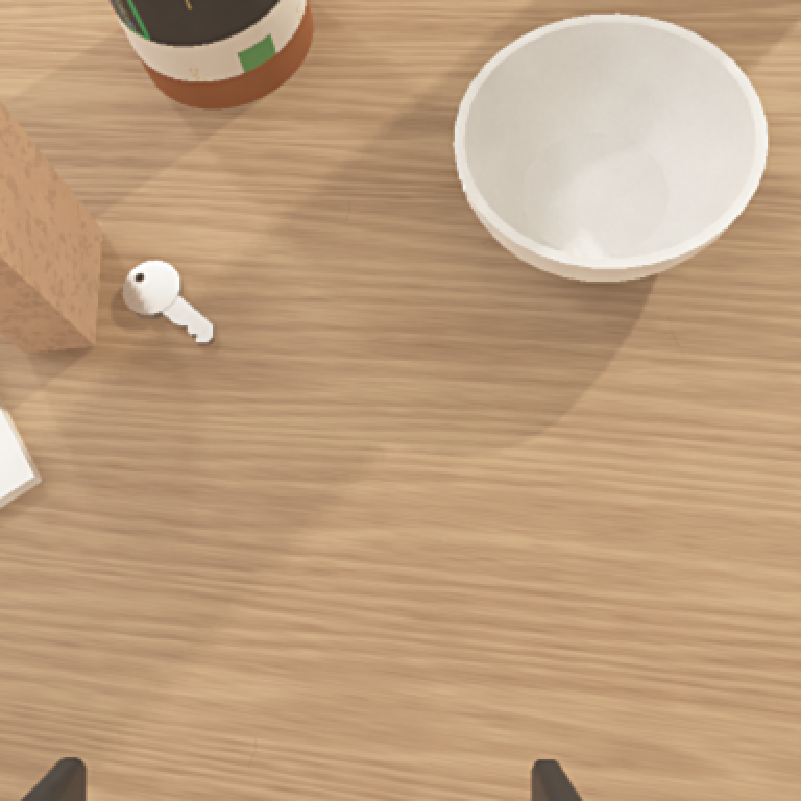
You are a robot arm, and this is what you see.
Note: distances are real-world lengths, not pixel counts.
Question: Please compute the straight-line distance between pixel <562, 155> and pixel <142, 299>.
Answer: Roughly 149 millimetres.

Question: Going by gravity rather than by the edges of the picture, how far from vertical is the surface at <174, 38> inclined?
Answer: Roughly 0°.

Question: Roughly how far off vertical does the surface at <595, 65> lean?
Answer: Roughly 26°.

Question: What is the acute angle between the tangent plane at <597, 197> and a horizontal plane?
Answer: Roughly 0°.

